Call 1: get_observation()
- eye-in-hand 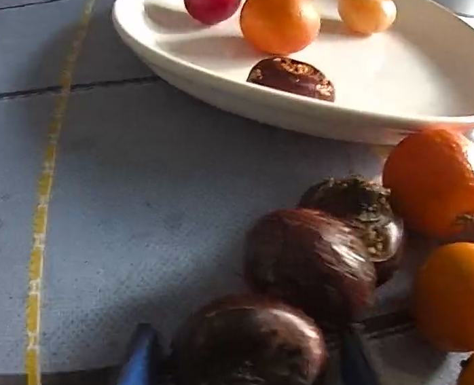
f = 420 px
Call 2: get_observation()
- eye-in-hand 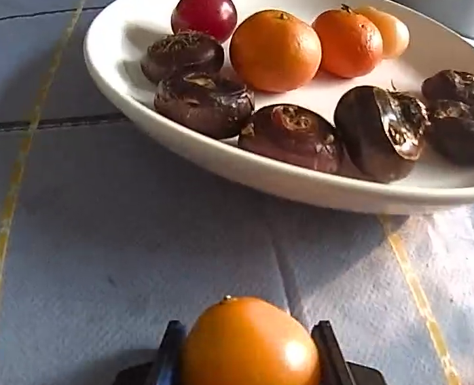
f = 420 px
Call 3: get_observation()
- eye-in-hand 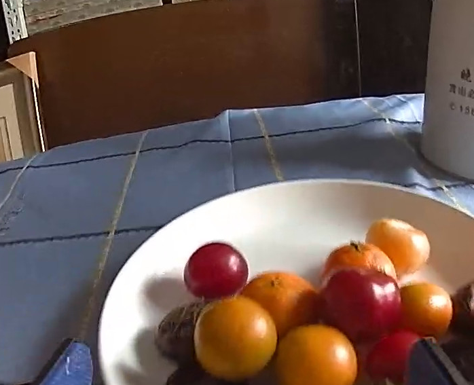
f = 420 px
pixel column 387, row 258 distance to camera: 23 centimetres
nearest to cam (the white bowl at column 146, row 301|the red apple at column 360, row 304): the red apple
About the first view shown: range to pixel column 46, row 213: 16 centimetres
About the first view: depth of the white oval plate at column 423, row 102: 23 centimetres
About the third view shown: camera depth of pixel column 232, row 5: 103 centimetres
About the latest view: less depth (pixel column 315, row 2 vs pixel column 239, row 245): pixel column 239, row 245
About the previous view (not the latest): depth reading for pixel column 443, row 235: 17 centimetres
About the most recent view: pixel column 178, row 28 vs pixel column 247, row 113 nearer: pixel column 247, row 113
